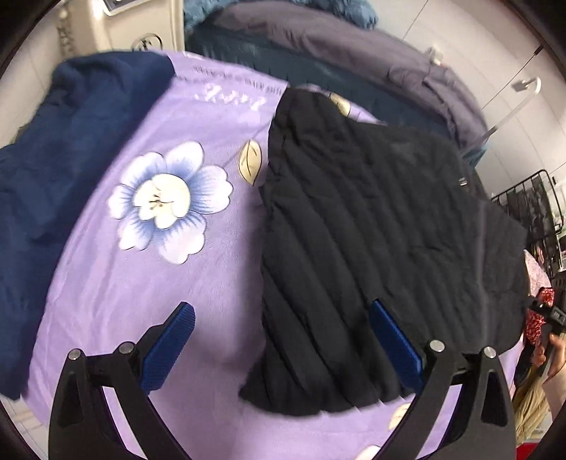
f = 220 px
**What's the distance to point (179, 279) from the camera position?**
17.9 centimeters.

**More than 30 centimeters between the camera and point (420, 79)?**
Yes.

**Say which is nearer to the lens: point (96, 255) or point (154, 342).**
Point (154, 342).

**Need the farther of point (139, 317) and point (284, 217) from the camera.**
Point (139, 317).

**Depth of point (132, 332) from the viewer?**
15.0 centimeters.

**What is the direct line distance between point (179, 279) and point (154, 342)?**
12.0 centimeters.

